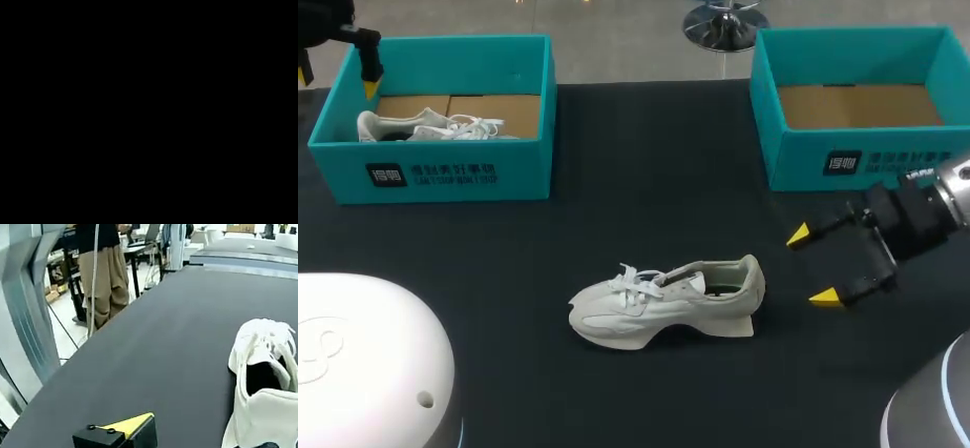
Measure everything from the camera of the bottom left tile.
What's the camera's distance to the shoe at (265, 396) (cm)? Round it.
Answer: Approx. 14 centimetres.
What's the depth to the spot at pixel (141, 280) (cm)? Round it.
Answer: Approx. 348 centimetres.
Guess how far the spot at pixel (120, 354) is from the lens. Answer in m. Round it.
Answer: Approx. 0.44 metres.
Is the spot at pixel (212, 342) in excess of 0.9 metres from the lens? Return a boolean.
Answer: False
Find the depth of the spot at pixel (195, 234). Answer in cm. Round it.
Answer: Approx. 407 centimetres.
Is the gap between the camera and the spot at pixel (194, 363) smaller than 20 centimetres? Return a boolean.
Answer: False
